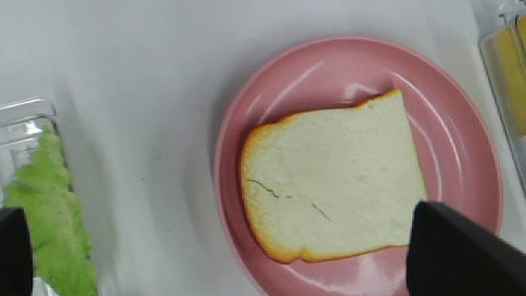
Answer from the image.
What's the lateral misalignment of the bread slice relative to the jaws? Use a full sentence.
The TCP must translate sideways to align with the bread slice, by 8.3 centimeters to the right.
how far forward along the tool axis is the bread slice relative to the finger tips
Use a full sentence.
In the pointing direction, the distance still to close between the jaws and the bread slice is 22.4 centimeters.
